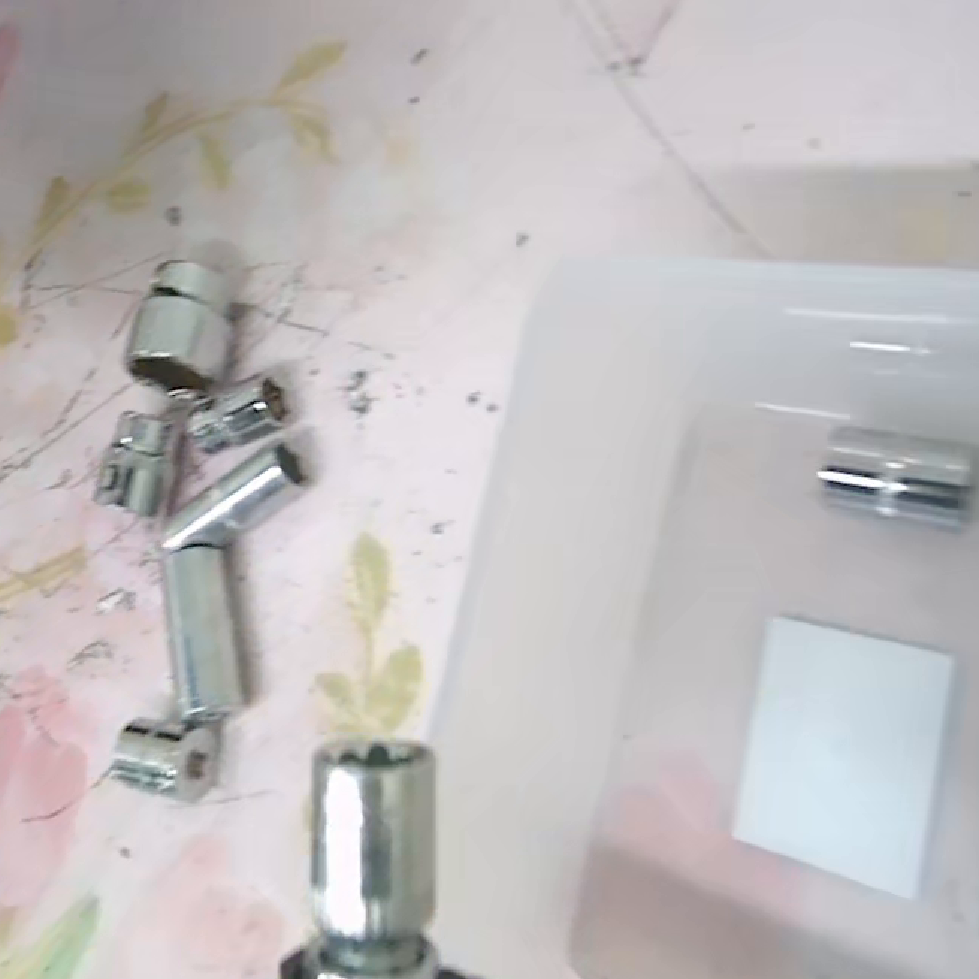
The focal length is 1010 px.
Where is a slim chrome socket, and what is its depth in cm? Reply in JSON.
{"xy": [257, 488], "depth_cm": 29.7}
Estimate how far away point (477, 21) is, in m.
0.302
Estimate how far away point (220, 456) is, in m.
0.327
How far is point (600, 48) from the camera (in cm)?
27.6
